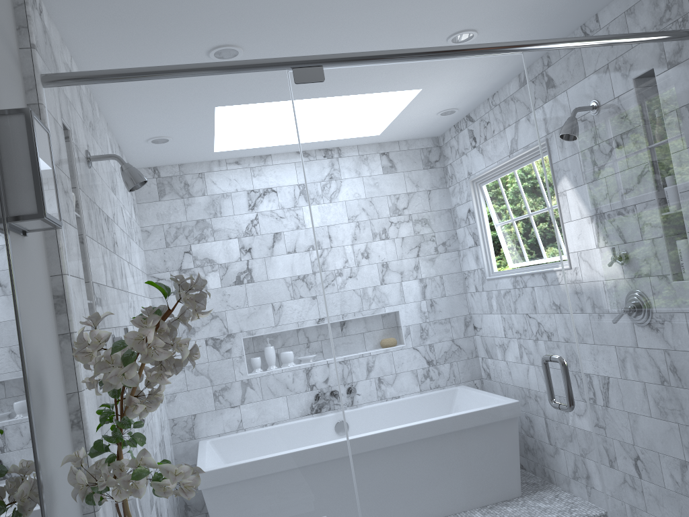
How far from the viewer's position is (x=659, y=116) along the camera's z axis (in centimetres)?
552

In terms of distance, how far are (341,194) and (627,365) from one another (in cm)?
346

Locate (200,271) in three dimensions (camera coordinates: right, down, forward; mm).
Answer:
(-1546, 141, 6392)

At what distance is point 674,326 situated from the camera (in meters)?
4.60

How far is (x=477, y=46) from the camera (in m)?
2.01

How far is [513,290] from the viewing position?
566 centimetres

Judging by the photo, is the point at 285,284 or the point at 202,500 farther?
the point at 285,284

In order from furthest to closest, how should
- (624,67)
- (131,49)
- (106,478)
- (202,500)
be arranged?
(624,67)
(202,500)
(131,49)
(106,478)

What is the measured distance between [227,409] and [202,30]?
418 cm

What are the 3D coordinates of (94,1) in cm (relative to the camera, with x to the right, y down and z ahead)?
(-81, -83, 194)

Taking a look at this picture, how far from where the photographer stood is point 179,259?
6.47 m

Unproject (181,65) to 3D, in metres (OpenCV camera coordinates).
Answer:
(-0.49, -0.58, 1.79)

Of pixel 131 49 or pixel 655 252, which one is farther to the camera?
pixel 655 252

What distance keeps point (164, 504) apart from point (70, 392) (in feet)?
11.7

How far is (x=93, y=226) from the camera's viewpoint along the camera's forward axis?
5.24 meters

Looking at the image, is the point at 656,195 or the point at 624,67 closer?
the point at 656,195

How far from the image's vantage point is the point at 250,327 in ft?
19.9

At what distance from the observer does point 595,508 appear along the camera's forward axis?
4.47m

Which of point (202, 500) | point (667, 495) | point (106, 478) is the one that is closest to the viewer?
point (106, 478)

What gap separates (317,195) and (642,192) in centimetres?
329

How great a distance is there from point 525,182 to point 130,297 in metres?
4.03

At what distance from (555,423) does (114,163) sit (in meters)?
4.92

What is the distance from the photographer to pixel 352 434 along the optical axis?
17.8 feet
